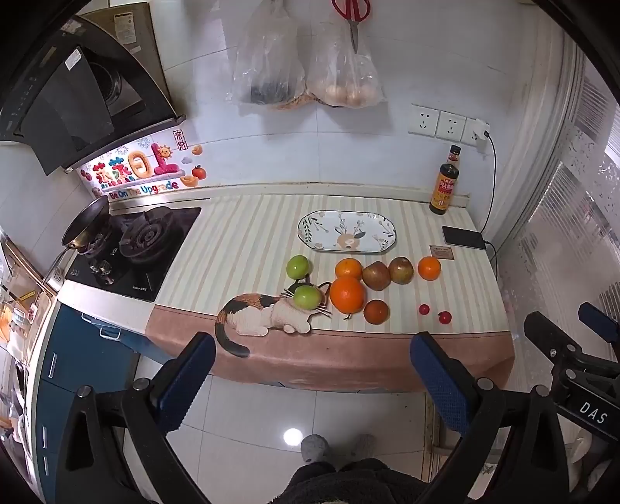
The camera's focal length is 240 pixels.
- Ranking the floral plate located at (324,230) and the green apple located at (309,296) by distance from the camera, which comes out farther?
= floral plate
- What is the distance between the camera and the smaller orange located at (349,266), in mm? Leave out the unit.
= 563
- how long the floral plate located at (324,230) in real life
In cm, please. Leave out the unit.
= 28.3
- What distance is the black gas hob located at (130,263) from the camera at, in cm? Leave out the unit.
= 67.6
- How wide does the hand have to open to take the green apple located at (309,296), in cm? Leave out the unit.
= 6.4
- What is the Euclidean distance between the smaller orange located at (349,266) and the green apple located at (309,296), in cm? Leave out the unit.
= 12.2
